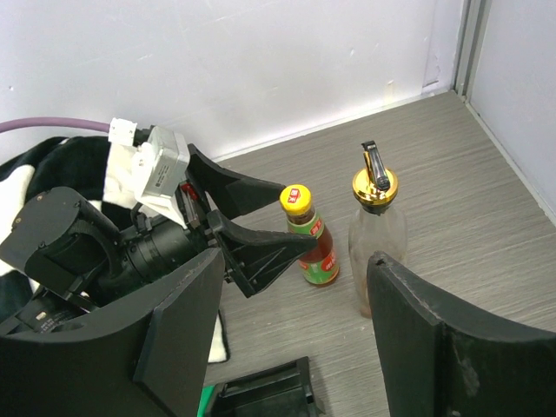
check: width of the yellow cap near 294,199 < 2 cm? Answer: No
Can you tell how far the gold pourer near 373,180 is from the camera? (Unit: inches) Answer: Approx. 10.6 in
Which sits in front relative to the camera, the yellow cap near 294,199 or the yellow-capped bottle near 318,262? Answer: The yellow cap
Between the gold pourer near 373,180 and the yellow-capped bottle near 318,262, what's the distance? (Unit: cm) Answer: Approx. 21.4 cm
